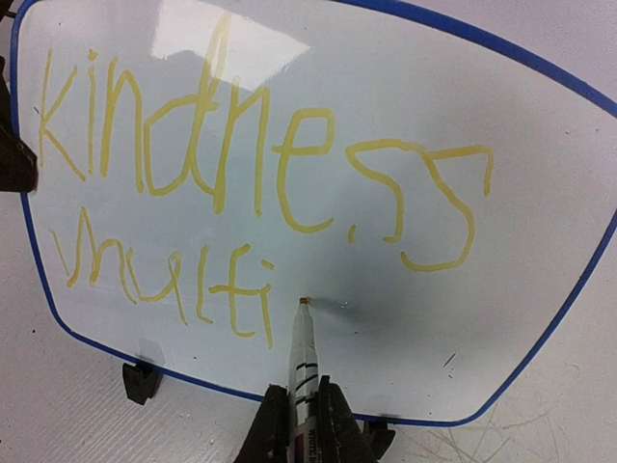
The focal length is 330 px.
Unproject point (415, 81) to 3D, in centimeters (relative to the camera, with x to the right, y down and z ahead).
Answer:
(3.7, -4.9, 9.6)

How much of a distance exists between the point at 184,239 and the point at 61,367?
176 millimetres

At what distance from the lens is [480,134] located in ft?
0.333

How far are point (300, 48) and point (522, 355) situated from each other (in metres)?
0.185

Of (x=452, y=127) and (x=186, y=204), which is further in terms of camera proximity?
(x=186, y=204)

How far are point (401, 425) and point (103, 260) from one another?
0.221 m

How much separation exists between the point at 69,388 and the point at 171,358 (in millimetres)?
103

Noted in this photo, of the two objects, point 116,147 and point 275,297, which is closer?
point 116,147

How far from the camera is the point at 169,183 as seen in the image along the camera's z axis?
0.124 meters

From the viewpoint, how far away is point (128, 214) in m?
0.133

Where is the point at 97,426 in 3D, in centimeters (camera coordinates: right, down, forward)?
(-14.5, 13.8, 17.7)

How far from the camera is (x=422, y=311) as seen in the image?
5.55 inches

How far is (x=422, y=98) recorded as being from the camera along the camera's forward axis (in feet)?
0.324

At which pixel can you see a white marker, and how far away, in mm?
(304, 352), 107 mm

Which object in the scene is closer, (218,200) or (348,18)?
(348,18)

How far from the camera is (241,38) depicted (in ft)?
0.313

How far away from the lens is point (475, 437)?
20.1 centimetres

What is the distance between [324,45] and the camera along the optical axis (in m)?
0.094
